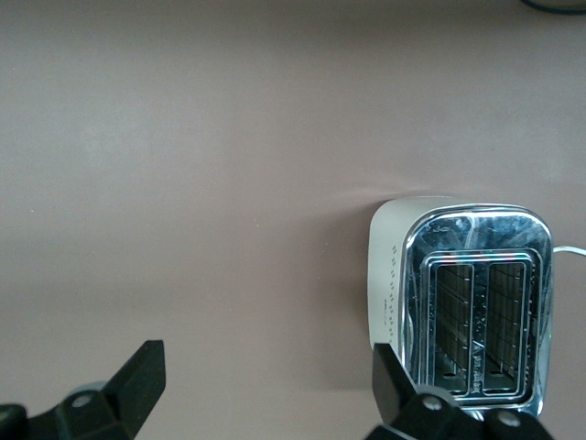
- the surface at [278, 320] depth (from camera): 537 millimetres
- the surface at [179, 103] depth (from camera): 495 millimetres
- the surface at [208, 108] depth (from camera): 497 millimetres
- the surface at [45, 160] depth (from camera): 502 millimetres
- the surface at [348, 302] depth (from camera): 536 millimetres
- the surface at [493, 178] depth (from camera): 516 millimetres
